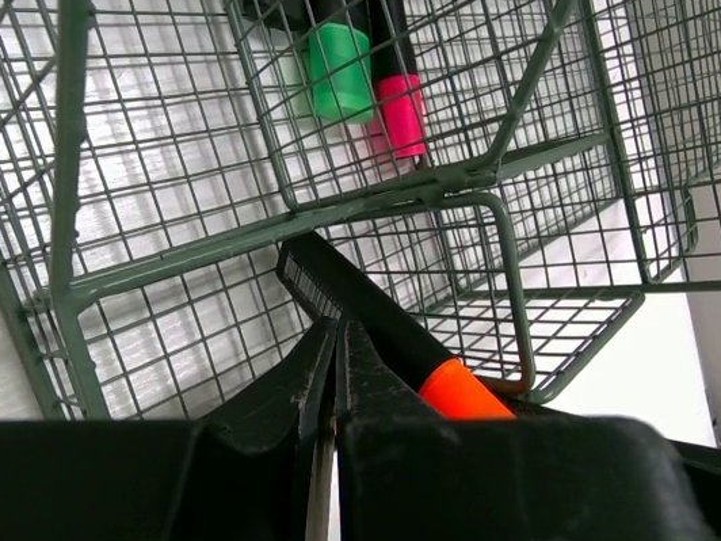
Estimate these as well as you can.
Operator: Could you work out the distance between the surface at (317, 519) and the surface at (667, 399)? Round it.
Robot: 44 cm
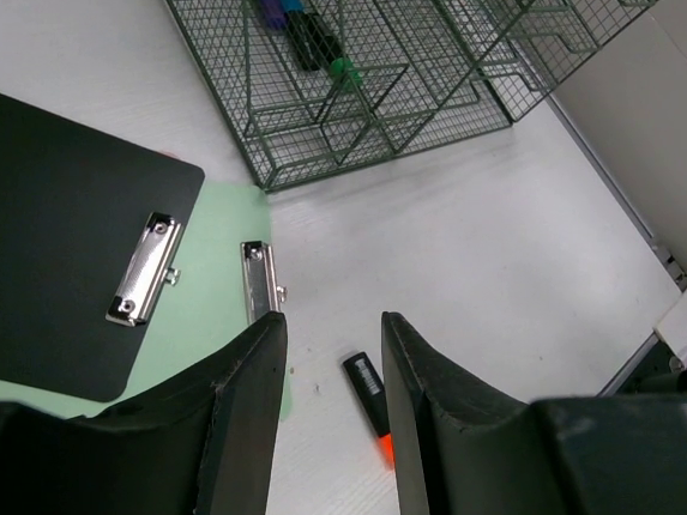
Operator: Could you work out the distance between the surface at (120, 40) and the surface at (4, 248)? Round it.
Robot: 24 cm
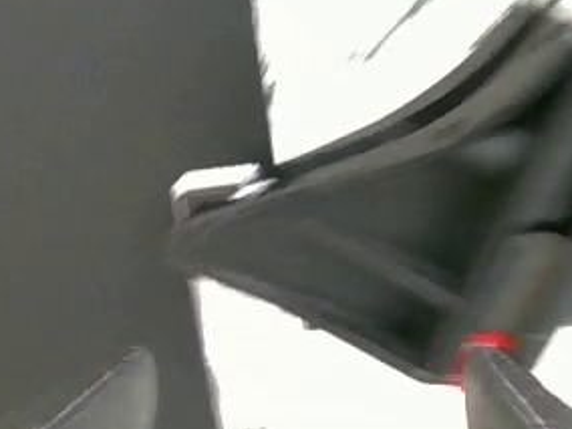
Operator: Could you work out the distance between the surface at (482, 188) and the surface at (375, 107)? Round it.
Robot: 29 cm
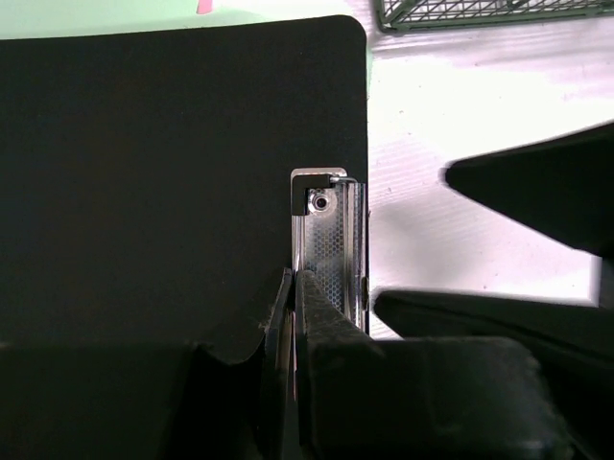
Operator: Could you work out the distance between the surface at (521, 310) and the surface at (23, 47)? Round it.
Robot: 19 cm
